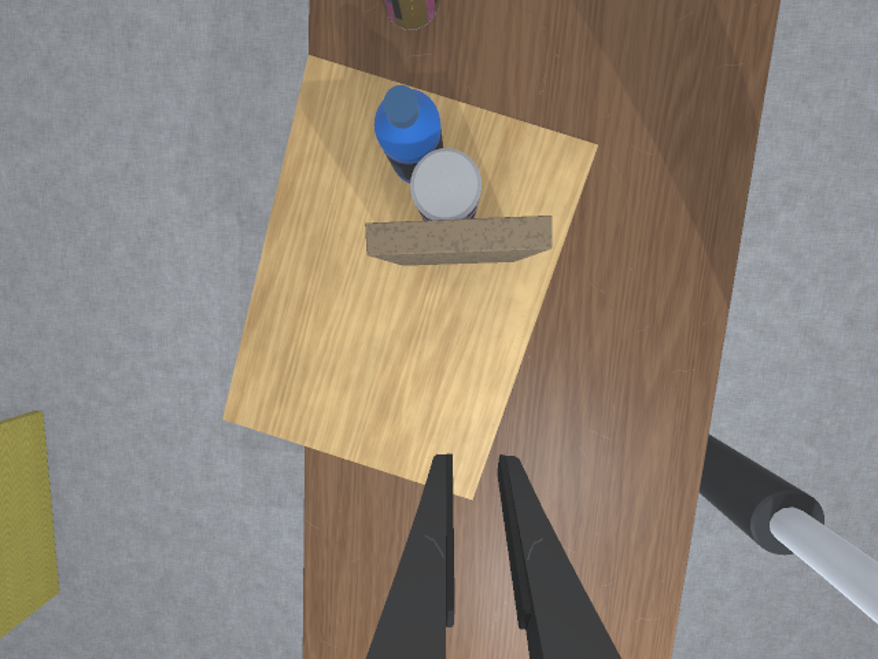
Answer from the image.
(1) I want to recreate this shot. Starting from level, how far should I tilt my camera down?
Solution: Approx. 82°
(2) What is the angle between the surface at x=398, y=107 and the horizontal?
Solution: Approx. 0°
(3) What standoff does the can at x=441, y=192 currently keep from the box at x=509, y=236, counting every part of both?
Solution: Approx. 0.8 cm
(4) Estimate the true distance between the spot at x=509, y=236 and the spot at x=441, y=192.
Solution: Approx. 9.6 cm
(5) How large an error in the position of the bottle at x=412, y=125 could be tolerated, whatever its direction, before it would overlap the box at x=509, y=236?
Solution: Approx. 7.4 cm
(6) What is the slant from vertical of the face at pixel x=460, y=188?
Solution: Approx. 90°
